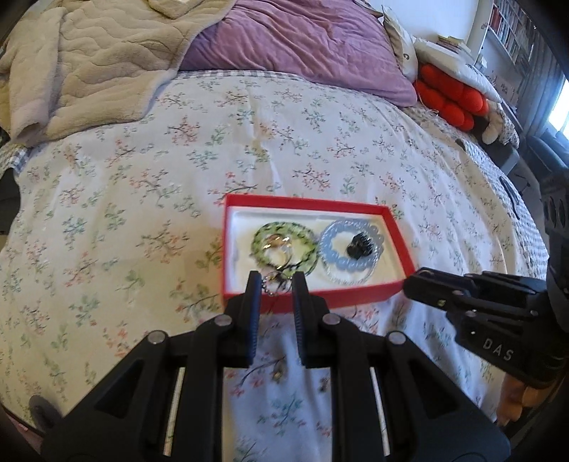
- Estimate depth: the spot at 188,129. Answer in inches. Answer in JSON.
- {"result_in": 12.0}
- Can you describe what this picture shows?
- A black gripper is held over a red-rimmed white box containing green and pale blue ring-shaped items, on a bed with a floral sheet, with blankets and pillows around it.
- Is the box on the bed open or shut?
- Open at the top
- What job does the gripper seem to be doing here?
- It seems to be picking up or placing small ring-shaped items in the box on the bed.
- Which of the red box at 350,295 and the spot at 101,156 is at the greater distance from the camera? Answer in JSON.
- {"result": "spot at 101,156"}
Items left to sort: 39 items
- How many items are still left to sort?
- There are 39 items left to sort.
